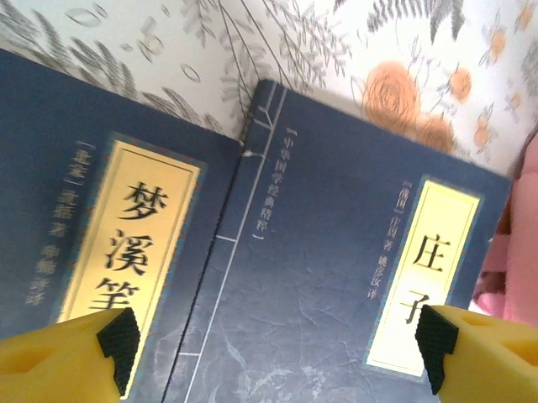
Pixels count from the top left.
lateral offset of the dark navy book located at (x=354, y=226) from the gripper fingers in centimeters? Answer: 3 cm right.
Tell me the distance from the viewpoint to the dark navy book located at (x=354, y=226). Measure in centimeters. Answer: It's 15 cm away.
